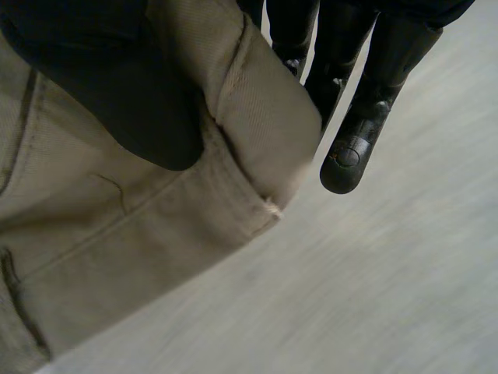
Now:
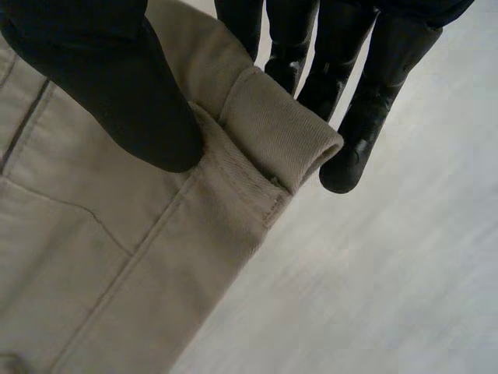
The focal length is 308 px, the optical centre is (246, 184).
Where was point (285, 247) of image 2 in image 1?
[320, 220]
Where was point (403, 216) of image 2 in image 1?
[439, 207]
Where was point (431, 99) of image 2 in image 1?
[491, 92]
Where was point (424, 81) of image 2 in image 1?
[487, 72]
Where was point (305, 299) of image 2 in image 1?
[332, 271]
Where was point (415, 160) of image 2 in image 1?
[461, 153]
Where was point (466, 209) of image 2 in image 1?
out of view
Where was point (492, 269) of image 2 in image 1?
out of view
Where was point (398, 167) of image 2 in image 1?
[443, 159]
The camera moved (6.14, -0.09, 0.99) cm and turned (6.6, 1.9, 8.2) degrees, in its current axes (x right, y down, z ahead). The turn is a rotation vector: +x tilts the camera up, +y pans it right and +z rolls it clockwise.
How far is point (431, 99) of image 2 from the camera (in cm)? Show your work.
Match in image 1: (491, 92)
Lens distortion: small
Without the rotation = (491, 92) rotated by (-6.6, -1.9, -8.2) degrees = (455, 100)
Disparity in x = 455 - 431 = 24 px
Pixels from centre = 455 - 246 = 209 px
Depth = (focal length · move right - pixels from centre · move ahead) / disparity = (308 · 6.14 - 209 · 0.99) / 24 = (1891.12 - 206.91) / 24 = 1684.21 / 24 = 70.2 cm
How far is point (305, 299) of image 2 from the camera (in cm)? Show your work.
Match in image 1: (332, 271)
Lens distortion: small
Without the rotation = (332, 271) rotated by (-6.6, -1.9, -8.2) degrees = (339, 297)
Disparity in x = 339 - 305 = 34 px
Pixels from centre = 339 - 246 = 93 px
Depth = (focal length · move right - pixels from centre · move ahead) / disparity = (308 · 6.14 - 93 · 0.99) / 34 = (1891.12 - 92.07) / 34 = 1799.05 / 34 = 52.9 cm
